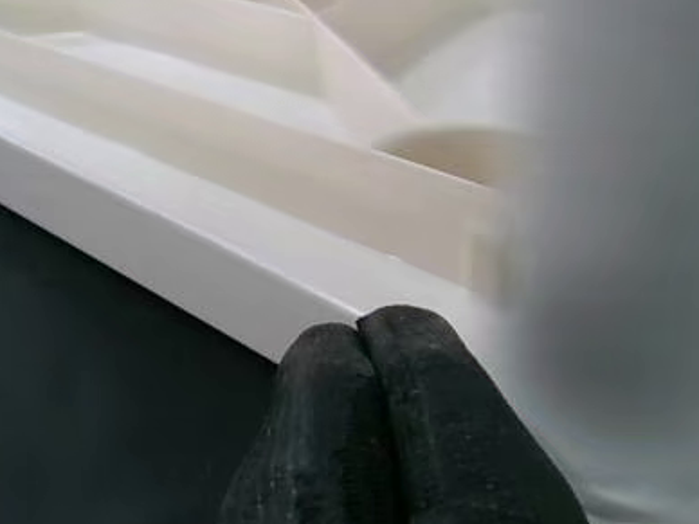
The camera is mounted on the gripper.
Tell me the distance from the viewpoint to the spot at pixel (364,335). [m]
Roughly 0.089 m.
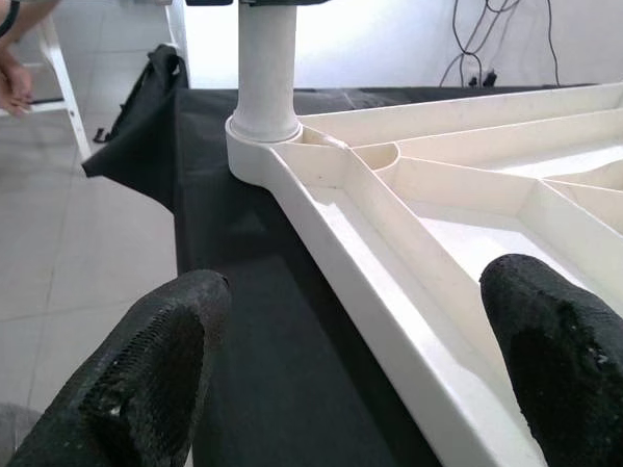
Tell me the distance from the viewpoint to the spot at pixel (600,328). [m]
Roughly 0.065 m.
